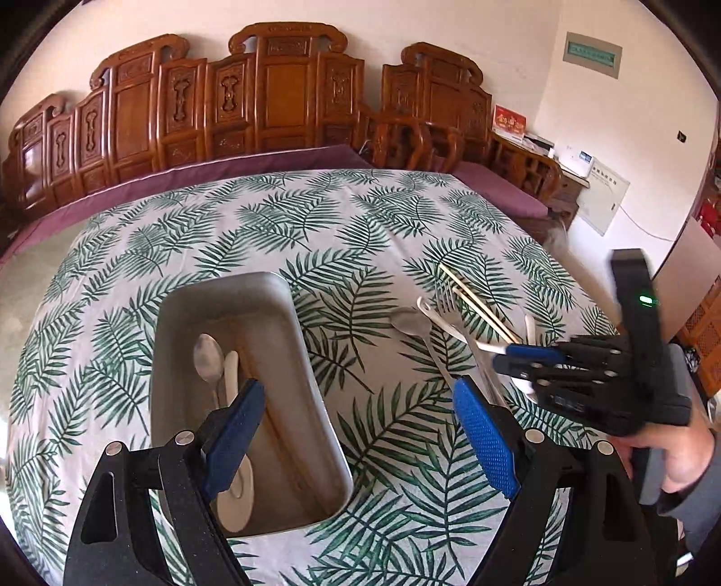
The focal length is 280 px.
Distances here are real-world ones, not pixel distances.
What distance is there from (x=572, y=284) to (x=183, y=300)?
2.003 ft

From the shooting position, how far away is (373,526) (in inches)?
6.10

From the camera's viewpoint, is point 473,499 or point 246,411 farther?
point 473,499

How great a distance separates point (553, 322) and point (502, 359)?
20.0 cm

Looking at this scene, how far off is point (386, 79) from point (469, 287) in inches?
48.23

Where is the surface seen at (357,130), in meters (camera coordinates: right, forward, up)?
(-0.011, 1.077, 0.798)

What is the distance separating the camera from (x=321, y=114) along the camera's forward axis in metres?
1.000

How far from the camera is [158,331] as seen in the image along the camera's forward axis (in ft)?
0.599

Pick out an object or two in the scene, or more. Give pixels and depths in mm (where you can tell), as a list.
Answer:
- metal tray (311,383)
- steel spoon (208,359): 208 mm
- pale spoon (235,487)

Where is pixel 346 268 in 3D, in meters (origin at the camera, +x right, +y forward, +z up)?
(-0.017, 0.347, 0.048)

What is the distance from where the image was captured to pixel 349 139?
111.1 cm

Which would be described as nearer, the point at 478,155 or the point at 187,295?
the point at 187,295

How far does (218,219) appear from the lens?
15.66 inches

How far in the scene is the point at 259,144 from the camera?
0.986m

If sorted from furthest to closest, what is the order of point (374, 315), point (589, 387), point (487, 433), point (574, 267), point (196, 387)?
point (574, 267) → point (374, 315) → point (196, 387) → point (589, 387) → point (487, 433)

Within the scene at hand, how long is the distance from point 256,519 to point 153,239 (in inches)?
16.54

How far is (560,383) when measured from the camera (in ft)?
0.485

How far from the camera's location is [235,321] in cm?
26.0
